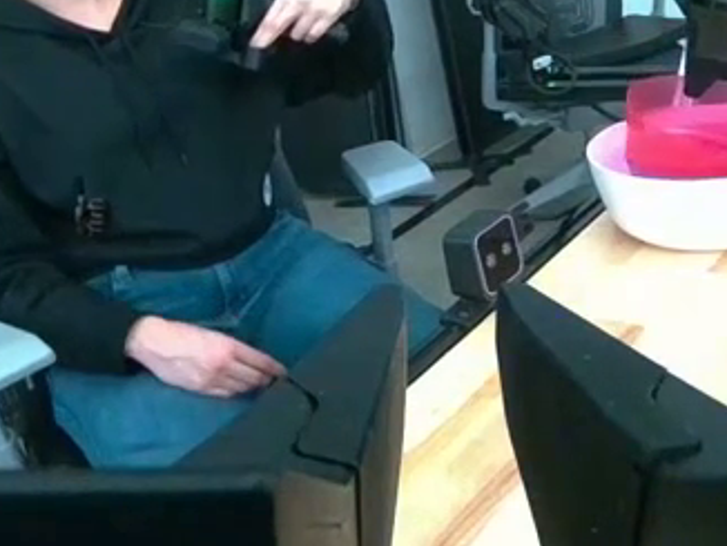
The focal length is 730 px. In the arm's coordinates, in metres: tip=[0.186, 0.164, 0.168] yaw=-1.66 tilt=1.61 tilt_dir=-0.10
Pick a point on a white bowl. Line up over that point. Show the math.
White bowl: at (721, 215)
Where the gripper would land: below the image
Error right in the image: about 0.173 m
Error up in the image: about 0.330 m
Image right, in the arm's axes = (cos(yaw), sin(yaw)) = (cos(-1.66), sin(-1.66)) = (-0.089, -0.996)
Image up, in the arm's axes = (-sin(yaw), cos(yaw)) = (0.996, -0.089)
Move = error right * image right + error up * image up = 0.173 * (-0.089, -0.996) + 0.330 * (0.996, -0.089) = (0.313, -0.202) m
Target = tip + move = (0.186, 0.164) + (0.313, -0.202) = (0.499, -0.038) m
Distance to move = sqrt(0.313^2 + (-0.202)^2) = 0.373 m
Already lined up (within 0.02 m)? 0.373 >= 0.02, so no
